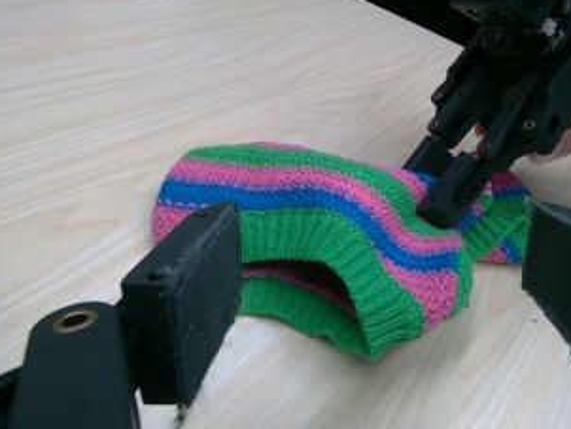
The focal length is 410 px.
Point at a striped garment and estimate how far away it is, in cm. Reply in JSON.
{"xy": [360, 273], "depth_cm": 16.6}
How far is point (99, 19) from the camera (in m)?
0.346
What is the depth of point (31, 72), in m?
0.270
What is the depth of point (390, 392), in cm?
16.8
